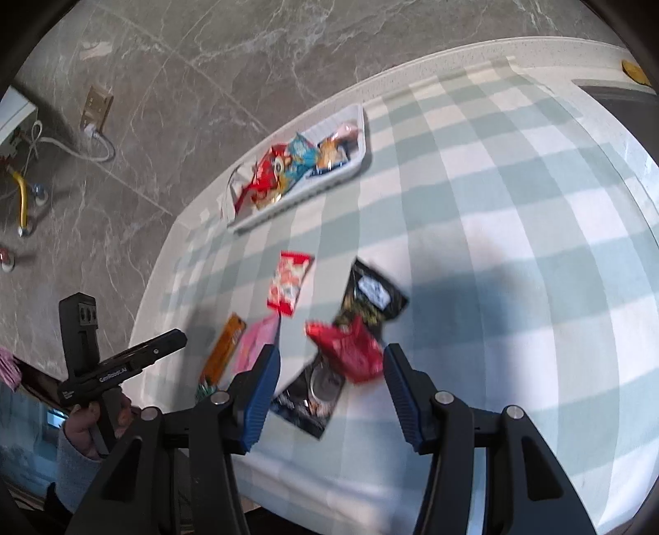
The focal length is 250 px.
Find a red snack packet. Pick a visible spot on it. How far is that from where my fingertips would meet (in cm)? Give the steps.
Where the fingertips would meet: pixel (331, 354), depth ~ 12.9 cm
Red snack packet: pixel (353, 352), depth ~ 14.9 cm
Forward = object depth - fingertip depth = 14.9 - 12.9 = 2.0 cm
Right of the fingertips ~ 1.3 cm
Down from the fingertips ~ 0.4 cm
Distance = sqrt(forward**2 + right**2 + down**2) = sqrt(2.0**2 + 1.3**2 + 0.4**2) = 2.4 cm
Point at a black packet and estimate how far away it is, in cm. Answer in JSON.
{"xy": [307, 402], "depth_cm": 16.8}
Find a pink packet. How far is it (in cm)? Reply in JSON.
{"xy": [262, 333], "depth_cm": 23.6}
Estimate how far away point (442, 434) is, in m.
0.06
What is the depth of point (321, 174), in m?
0.29
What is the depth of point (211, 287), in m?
0.39
